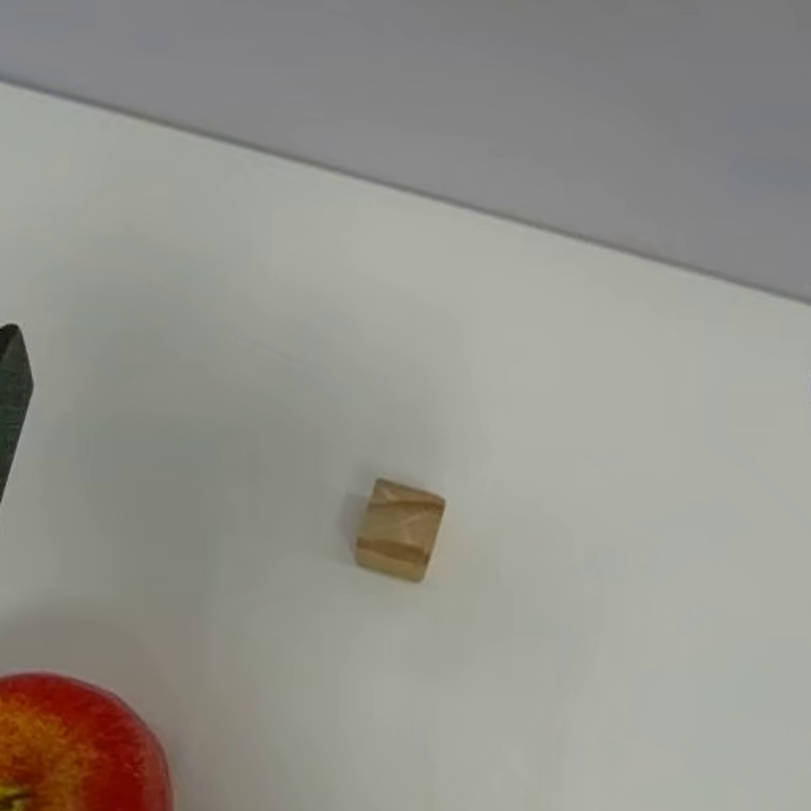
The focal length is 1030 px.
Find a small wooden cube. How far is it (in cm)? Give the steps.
Location: (404, 512)
Endpoints: (386, 574), (411, 488)
Size in pixels = sqrt((411 - 386)**2 + (574 - 488)**2) = 90 px
Real size ~ 3.1 cm
Depth = focal length * real size / size in pixels = 1030 * 3.1 / 90 = 35.5 cm
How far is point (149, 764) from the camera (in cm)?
29.8
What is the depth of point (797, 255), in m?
0.38
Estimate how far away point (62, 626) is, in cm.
36.3
